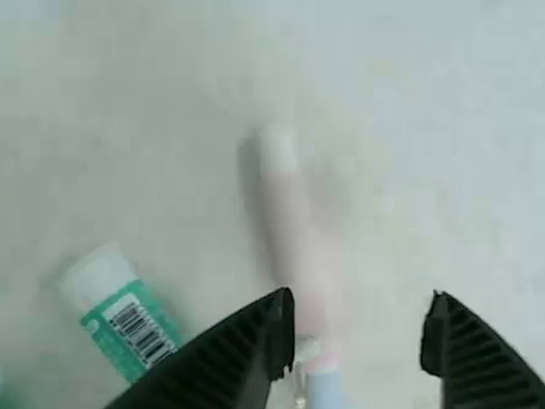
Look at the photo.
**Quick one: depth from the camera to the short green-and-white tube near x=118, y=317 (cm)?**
Depth: 15.7 centimeters.

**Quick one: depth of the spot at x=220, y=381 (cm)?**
Depth: 10.1 centimeters.

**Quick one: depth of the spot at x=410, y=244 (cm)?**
Depth: 18.2 centimeters.

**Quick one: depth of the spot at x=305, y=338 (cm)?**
Depth: 17.9 centimeters.

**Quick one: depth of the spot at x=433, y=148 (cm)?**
Depth: 18.4 centimeters.

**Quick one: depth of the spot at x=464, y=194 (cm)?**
Depth: 18.2 centimeters.

